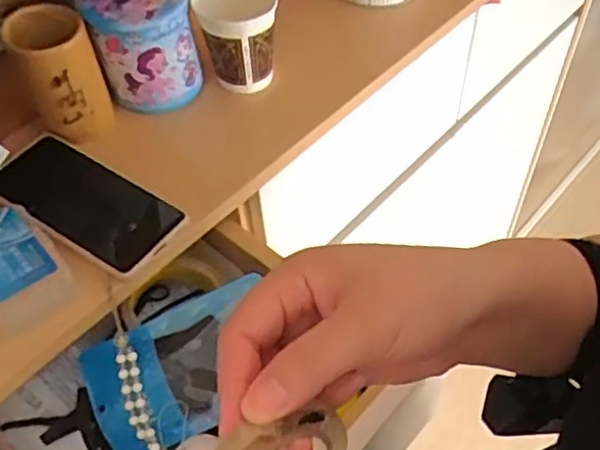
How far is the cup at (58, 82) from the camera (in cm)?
57.6
